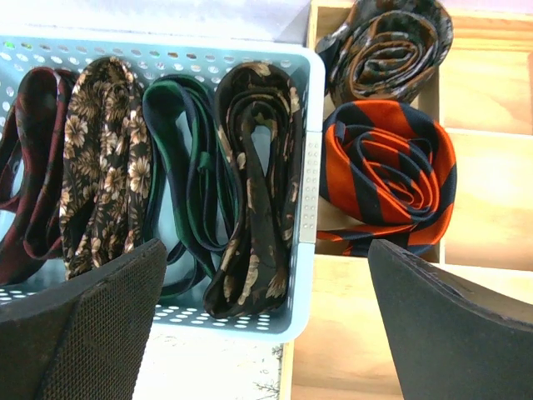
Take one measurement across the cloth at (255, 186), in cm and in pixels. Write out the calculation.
Physical size: about 18.5 cm
Endpoints: (248, 313), (262, 63)
Apparent size = sqrt((262 - 248)^2 + (313 - 63)^2) = 250 px
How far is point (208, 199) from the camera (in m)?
0.29
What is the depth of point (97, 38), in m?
0.27
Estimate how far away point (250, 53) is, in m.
0.27
